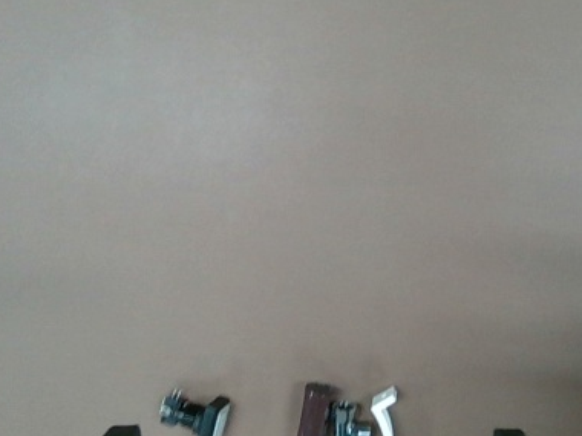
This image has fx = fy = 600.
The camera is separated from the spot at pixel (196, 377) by 61 centimeters.
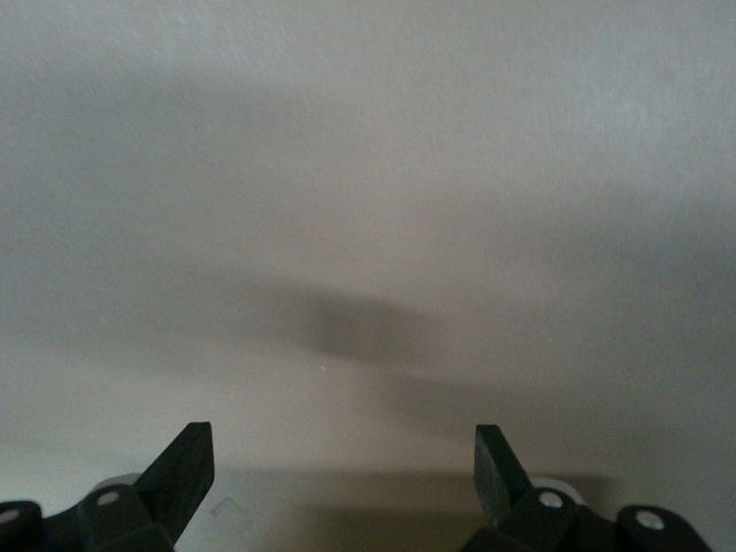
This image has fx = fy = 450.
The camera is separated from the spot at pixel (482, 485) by 14 centimeters.
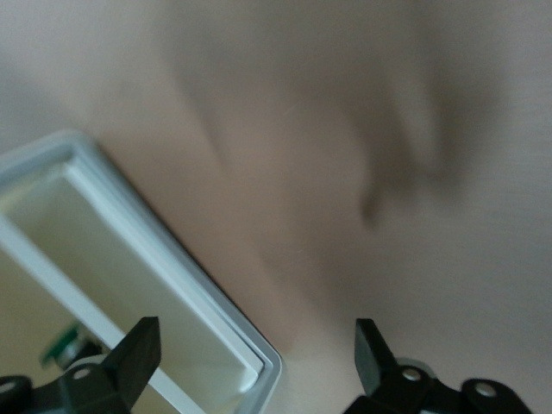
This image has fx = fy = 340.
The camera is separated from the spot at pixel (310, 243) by 22 centimeters.
